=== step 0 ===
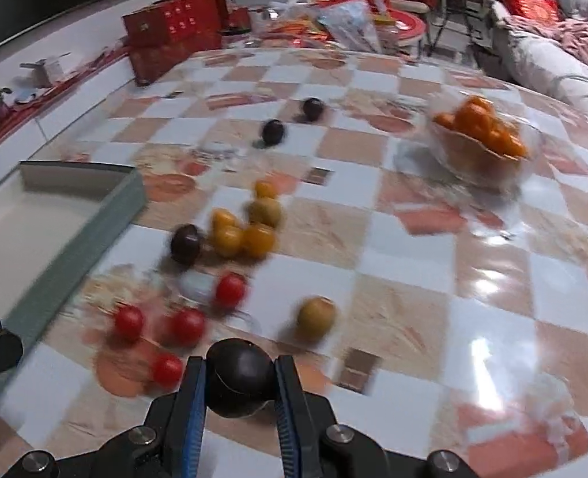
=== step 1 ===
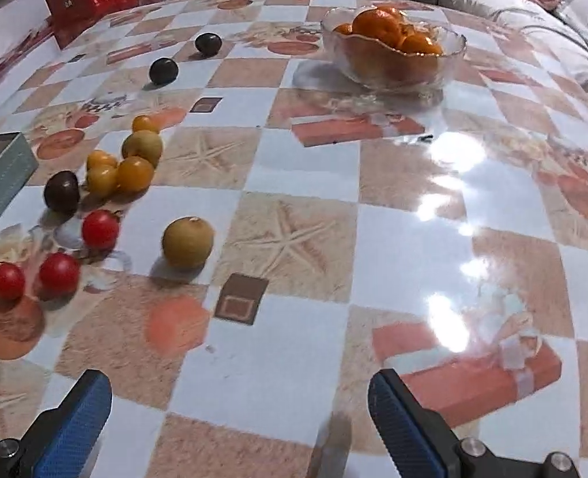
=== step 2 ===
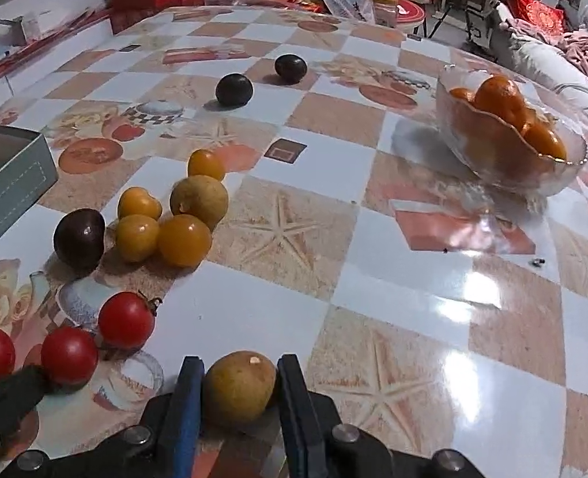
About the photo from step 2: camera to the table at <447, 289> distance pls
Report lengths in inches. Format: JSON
{"estimate_in": 6.2}

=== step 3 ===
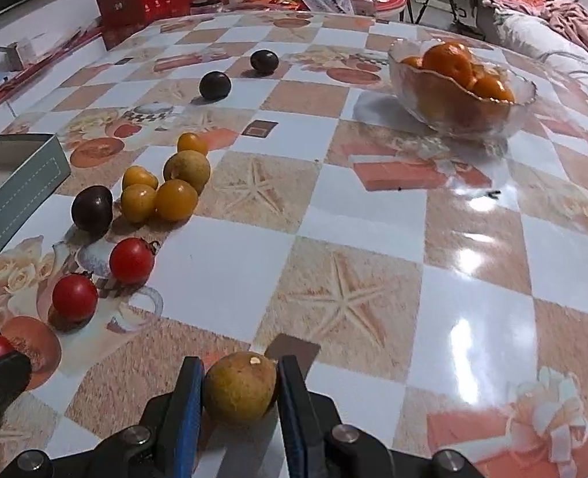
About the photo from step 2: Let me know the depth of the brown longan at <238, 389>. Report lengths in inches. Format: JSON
{"estimate_in": 3.9}

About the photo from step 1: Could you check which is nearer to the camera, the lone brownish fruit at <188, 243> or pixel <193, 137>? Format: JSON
{"estimate": "lone brownish fruit at <188, 243>"}

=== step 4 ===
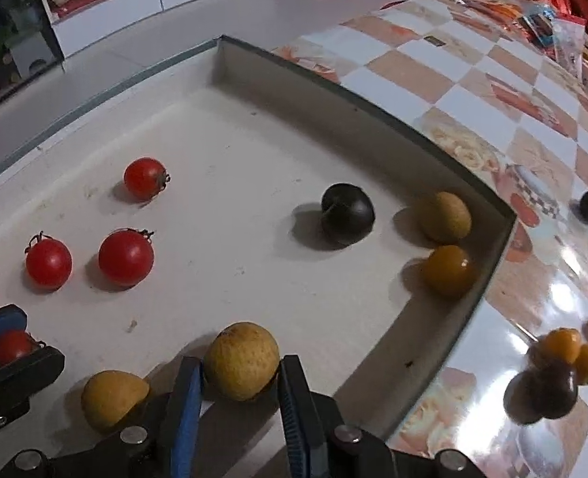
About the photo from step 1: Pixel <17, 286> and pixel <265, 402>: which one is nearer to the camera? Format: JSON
{"estimate": "pixel <265, 402>"}

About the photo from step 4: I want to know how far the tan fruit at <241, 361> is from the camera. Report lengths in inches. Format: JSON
{"estimate_in": 4.1}

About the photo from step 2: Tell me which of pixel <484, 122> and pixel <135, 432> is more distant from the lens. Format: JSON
{"estimate": "pixel <484, 122>"}

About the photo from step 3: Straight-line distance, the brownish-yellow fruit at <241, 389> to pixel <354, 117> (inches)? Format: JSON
{"estimate_in": 8.9}

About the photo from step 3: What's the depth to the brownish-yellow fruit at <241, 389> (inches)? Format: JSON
{"estimate_in": 3.9}

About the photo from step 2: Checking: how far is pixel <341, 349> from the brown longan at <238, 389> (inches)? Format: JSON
{"estimate_in": 2.0}

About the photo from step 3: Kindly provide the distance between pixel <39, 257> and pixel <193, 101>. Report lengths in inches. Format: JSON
{"estimate_in": 7.5}

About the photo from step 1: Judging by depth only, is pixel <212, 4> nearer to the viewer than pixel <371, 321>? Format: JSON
{"estimate": false}

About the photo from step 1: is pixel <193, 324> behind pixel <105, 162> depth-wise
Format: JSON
{"estimate": false}

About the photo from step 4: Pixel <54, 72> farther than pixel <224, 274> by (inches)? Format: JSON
{"estimate_in": 42.0}

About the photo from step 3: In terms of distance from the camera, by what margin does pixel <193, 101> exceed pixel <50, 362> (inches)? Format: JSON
{"estimate_in": 6.4}

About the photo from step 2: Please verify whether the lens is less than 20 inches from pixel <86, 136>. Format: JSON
{"estimate": true}

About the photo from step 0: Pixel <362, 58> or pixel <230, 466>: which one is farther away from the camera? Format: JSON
{"estimate": "pixel <362, 58>"}

